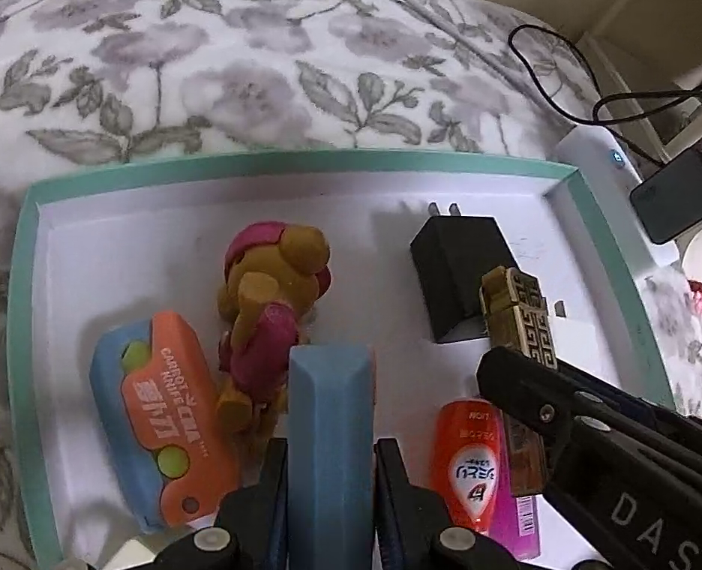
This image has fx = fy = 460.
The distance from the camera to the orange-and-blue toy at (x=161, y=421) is 13.0 cm.
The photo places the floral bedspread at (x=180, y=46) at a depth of 23.5 cm.
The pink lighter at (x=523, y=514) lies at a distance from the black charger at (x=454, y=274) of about 10.4 cm.
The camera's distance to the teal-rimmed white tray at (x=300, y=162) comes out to 19.0 cm.
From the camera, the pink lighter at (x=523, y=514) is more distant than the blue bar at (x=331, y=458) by 7.4 cm.
